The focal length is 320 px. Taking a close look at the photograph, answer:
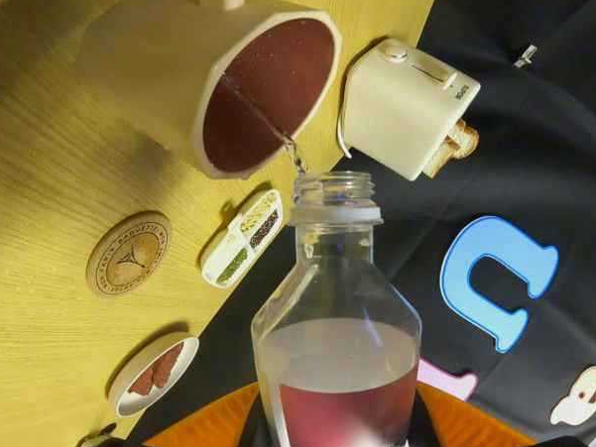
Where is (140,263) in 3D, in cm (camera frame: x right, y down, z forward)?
(-13.6, 3.5, 25.4)

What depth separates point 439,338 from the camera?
653 millimetres

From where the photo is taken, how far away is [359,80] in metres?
0.403

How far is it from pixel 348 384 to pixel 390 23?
0.560 m

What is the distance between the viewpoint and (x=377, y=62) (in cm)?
39.1

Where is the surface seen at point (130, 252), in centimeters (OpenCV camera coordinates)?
(-13.6, 2.3, 23.7)

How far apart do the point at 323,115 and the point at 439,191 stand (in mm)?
434

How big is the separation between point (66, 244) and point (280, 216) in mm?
338

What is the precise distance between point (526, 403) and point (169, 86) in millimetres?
1001

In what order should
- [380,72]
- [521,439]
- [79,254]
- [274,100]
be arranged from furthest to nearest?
[380,72]
[79,254]
[274,100]
[521,439]

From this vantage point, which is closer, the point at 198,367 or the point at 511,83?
the point at 198,367

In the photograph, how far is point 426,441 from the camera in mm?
77

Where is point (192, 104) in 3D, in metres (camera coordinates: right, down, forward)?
(-0.031, -0.039, 0.084)

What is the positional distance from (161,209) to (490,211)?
76.8 centimetres

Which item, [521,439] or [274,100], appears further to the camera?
[274,100]

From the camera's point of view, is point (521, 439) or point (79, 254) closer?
point (521, 439)

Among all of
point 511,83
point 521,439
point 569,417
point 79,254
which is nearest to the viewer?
point 521,439

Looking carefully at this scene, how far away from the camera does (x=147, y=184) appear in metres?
0.228

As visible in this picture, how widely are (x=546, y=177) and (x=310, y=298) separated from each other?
98.3cm

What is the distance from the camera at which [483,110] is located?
0.816 meters

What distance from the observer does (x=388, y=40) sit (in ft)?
1.353

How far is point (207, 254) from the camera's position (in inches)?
13.93

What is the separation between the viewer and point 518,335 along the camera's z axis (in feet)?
2.082
